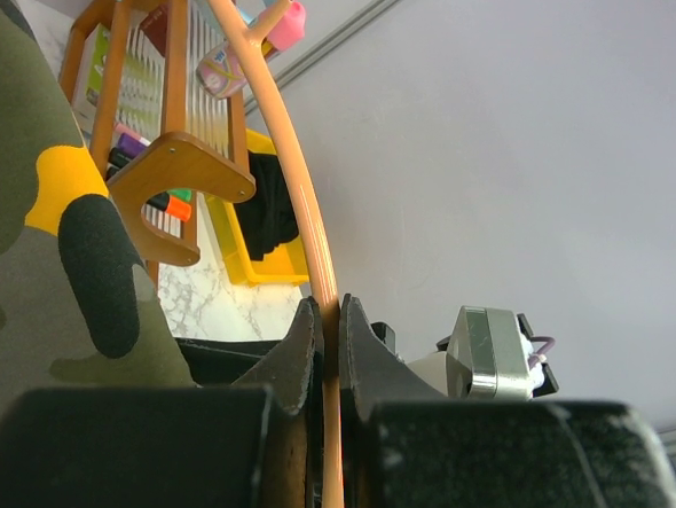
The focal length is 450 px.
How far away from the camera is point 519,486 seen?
0.100 feet

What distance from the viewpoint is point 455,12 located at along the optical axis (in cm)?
94.7

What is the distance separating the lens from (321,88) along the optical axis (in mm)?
1102

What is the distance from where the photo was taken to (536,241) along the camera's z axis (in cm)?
85.7

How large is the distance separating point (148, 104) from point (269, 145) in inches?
14.63

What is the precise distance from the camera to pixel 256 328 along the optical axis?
33.20 inches

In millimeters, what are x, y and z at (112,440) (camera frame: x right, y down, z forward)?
(-17, 14, 33)

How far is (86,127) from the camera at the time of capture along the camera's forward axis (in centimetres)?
67.0

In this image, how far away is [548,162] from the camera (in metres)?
0.853

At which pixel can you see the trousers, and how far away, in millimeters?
(34, 239), 162 millimeters

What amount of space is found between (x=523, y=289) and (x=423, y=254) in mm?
213

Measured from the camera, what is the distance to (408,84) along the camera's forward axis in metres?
0.993

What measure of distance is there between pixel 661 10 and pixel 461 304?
63.2 cm

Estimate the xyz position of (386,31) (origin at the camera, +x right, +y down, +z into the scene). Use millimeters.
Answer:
(112, -512, 1023)

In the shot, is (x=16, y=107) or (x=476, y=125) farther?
(x=476, y=125)

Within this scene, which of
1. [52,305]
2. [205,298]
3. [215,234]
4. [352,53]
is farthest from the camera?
[352,53]

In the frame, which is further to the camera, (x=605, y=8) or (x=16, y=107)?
(x=605, y=8)

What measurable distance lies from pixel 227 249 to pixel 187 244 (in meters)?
0.311
